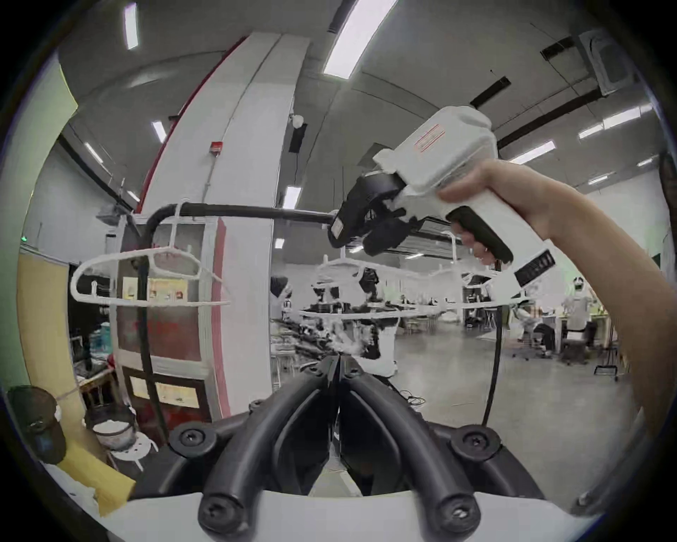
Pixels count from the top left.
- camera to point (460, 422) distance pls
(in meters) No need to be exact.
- 1.4 metres.
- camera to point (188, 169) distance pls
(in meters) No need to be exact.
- 1.0 metres.
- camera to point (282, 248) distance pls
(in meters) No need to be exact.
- 5.5 metres.
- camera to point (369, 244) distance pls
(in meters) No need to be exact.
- 0.3 metres.
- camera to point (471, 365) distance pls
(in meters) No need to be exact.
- 2.7 metres.
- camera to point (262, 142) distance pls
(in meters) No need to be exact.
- 1.3 metres.
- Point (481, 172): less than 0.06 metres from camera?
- No
